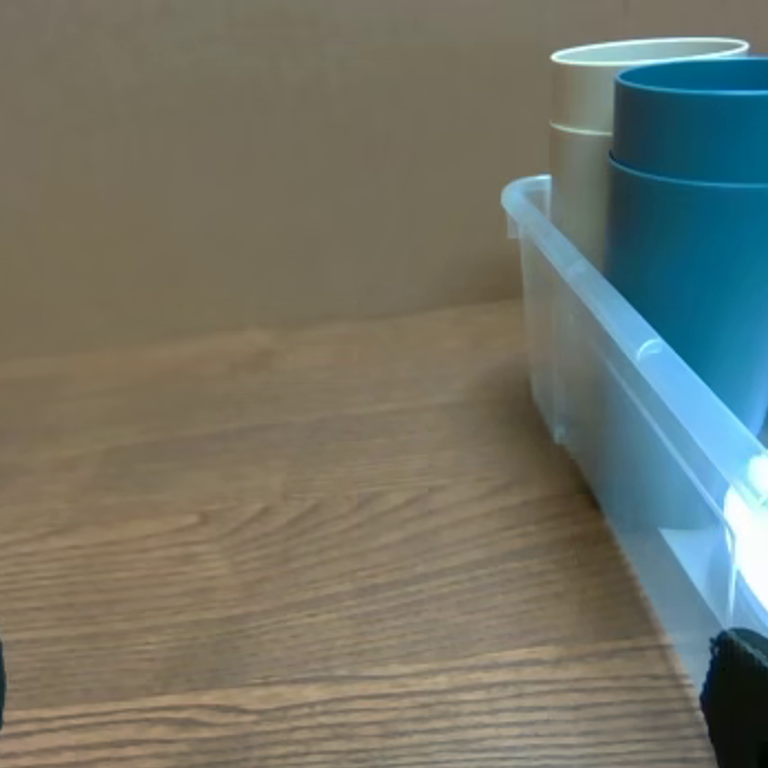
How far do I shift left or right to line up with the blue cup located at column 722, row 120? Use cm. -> Right: 12.4 centimetres.
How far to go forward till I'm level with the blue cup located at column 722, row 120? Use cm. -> 19.1 centimetres.
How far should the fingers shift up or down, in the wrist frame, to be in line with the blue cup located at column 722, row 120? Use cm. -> Up: 5.1 centimetres.
